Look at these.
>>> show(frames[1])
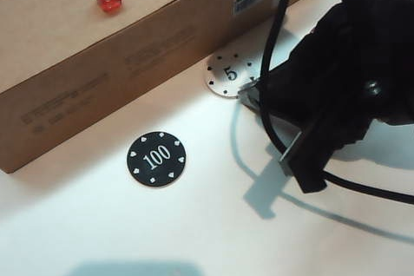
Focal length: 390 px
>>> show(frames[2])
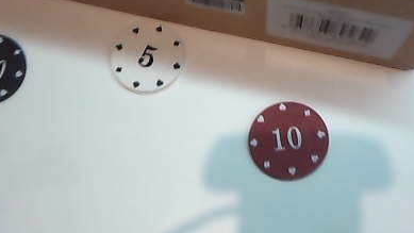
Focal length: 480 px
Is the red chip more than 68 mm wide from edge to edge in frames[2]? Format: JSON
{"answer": false}
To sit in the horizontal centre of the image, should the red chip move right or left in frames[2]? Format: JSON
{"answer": "left"}
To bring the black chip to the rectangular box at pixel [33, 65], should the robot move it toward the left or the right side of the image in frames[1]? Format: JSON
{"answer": "left"}
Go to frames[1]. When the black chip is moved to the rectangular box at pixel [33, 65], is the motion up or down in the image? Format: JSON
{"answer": "up"}
